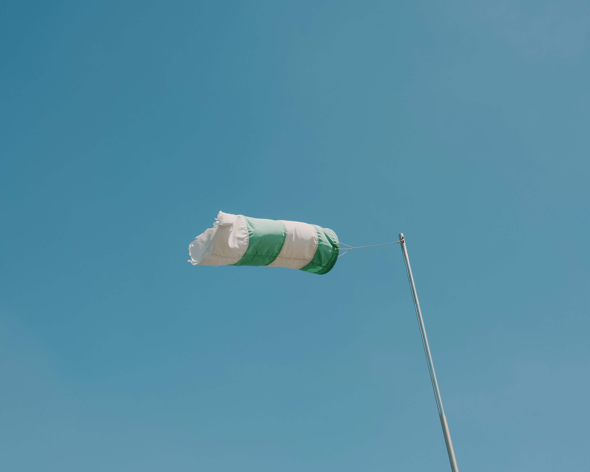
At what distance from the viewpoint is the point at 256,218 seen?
53.0ft

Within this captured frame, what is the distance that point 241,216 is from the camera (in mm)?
15617

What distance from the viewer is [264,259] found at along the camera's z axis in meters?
16.2

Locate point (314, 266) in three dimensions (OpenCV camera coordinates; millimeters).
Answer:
(704, 1068, 17516)

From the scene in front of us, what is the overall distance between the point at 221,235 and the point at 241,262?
4.27ft

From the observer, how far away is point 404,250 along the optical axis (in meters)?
16.3

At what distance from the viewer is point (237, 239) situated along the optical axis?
15.2 meters

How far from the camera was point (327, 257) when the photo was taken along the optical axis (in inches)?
684

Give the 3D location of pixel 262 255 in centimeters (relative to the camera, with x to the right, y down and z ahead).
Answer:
(-105, 63, 1603)

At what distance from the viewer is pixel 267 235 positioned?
15.9 meters

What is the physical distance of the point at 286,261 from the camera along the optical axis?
660 inches

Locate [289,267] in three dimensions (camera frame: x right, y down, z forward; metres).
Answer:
(-0.20, 1.07, 17.08)

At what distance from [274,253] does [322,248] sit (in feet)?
6.23

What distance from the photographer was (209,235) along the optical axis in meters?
15.4
